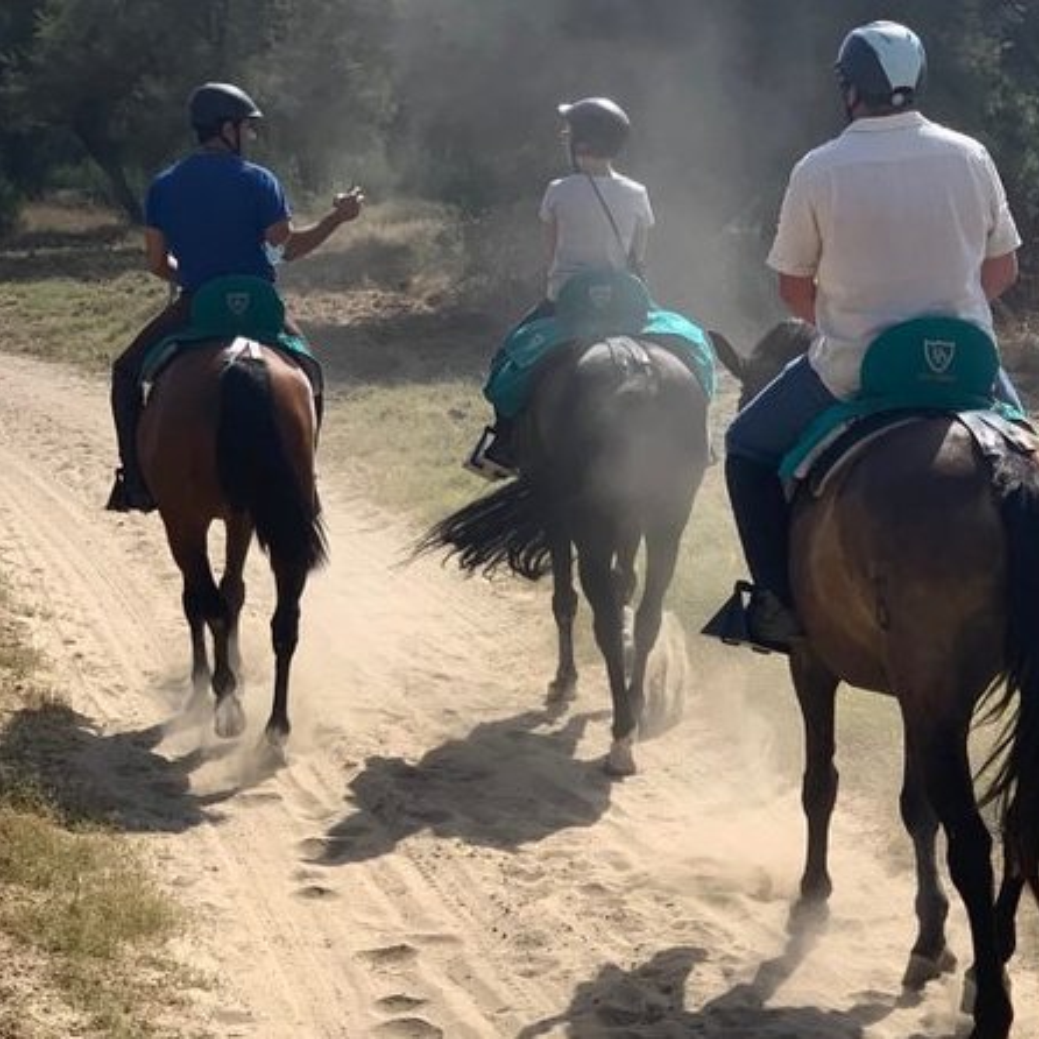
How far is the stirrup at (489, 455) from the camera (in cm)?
868.8
